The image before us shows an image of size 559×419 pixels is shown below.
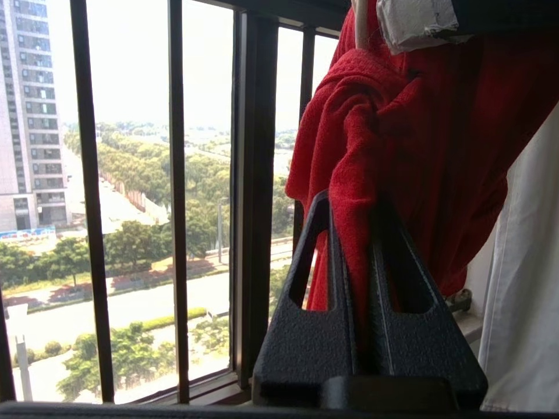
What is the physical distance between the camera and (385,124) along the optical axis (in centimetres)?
11.5

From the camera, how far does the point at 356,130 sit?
4.54 inches

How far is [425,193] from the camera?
0.397 feet

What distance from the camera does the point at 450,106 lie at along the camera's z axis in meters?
0.12

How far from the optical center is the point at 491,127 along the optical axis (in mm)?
121
